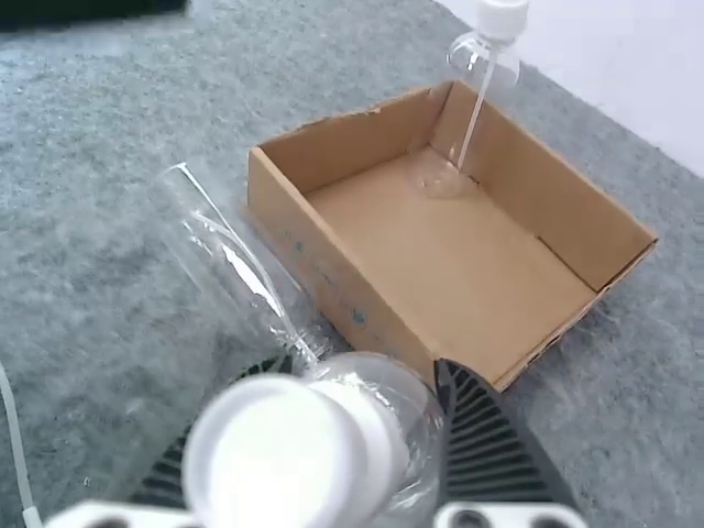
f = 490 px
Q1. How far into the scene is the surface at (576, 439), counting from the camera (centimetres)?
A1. 23.0 cm.

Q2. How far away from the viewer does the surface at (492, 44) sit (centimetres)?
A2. 28.6 cm.

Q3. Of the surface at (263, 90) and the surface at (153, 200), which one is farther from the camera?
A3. The surface at (263, 90).

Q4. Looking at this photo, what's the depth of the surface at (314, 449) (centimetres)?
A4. 7.1 cm.

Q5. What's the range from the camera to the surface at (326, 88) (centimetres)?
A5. 38.7 cm.

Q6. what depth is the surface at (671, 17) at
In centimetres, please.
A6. 39.9 cm.

